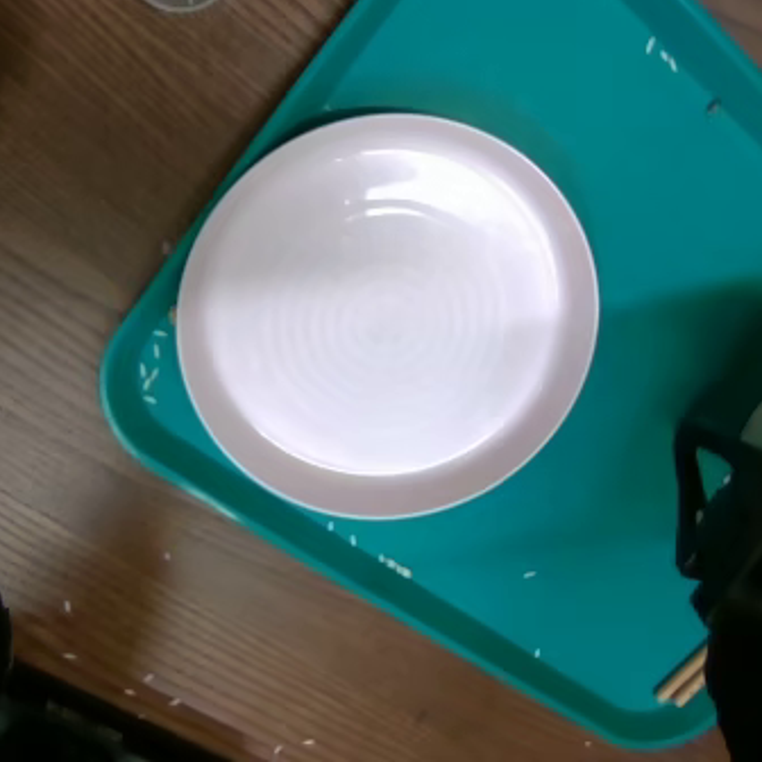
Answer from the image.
Prompt: Planning a pinch grasp: is the white dish near 391,295 narrower than the 0.28 meters finger gap? Reply YES or NO.
Response: YES

